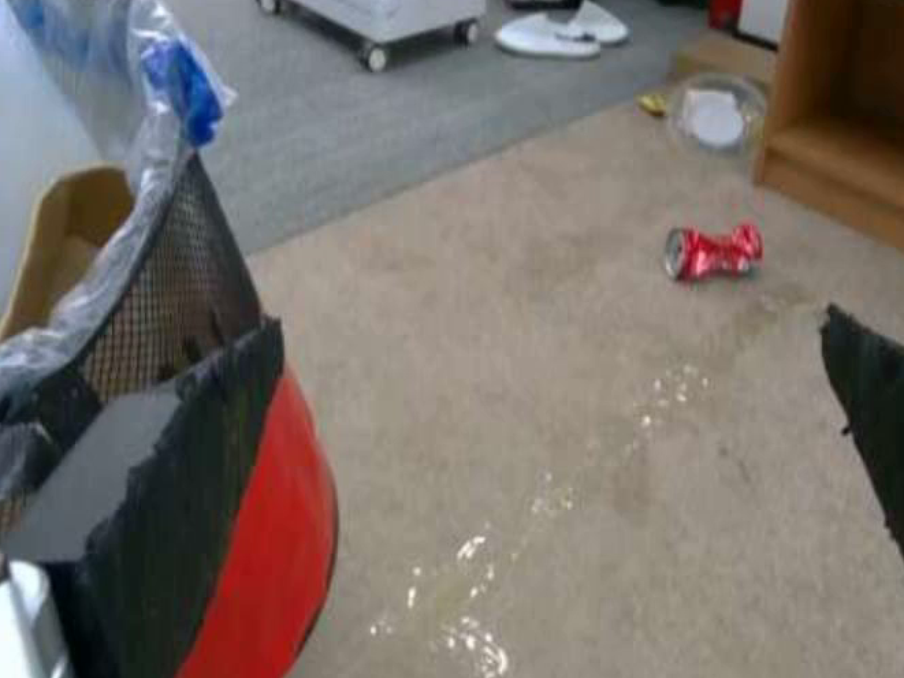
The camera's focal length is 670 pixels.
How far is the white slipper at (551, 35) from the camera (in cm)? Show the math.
Actual size ≈ 25.3 cm
Endpoints: (495, 32), (595, 39)
Size in pixels = √((595 - 495)² + (39 - 32)²) = 100 px
Distance from the camera = focal length × actual size / size in pixels = 670 × 25.3 / 100 = 169.5 cm
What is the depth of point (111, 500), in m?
0.072
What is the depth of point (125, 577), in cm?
7.1
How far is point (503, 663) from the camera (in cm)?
55.1
